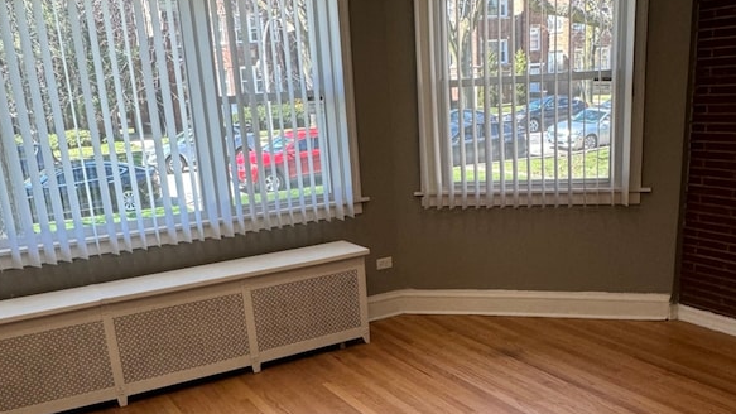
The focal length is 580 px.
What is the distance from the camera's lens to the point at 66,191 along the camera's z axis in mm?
2868

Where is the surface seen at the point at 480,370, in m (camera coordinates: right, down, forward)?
(0.59, 0.86, 3.02)

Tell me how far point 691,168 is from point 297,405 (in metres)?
2.54

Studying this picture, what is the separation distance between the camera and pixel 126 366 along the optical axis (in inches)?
111

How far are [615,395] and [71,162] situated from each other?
9.35ft

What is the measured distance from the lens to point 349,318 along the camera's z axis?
3.35 meters

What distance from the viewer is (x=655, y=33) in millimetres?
3158

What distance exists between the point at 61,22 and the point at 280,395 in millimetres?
2100

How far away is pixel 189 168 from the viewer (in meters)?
3.10

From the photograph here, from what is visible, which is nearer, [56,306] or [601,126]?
[56,306]

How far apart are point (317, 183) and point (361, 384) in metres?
1.21

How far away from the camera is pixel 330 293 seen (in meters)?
3.27

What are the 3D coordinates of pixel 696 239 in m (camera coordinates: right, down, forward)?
(1.91, 0.19, 3.36)

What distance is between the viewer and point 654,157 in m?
3.30

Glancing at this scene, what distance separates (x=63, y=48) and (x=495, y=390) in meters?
2.66

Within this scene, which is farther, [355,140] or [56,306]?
[355,140]

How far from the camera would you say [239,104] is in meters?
3.17

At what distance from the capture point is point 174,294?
2885 millimetres

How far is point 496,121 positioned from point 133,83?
6.66ft

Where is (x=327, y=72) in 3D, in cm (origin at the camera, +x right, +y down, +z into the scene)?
(-24, -79, 338)
